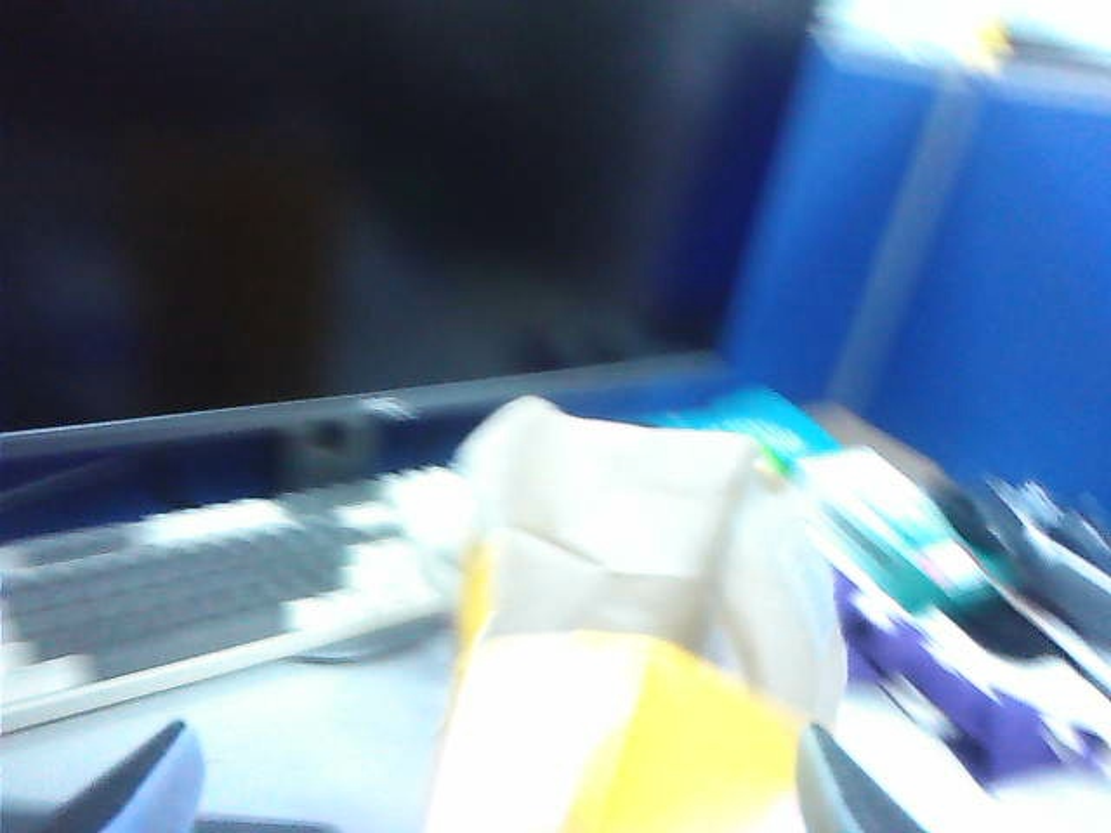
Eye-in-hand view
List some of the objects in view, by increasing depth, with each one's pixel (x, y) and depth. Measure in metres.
1. black monitor: [224, 216], 0.418 m
2. white keyboard: [103, 616], 0.494 m
3. purple object: [997, 734], 0.522 m

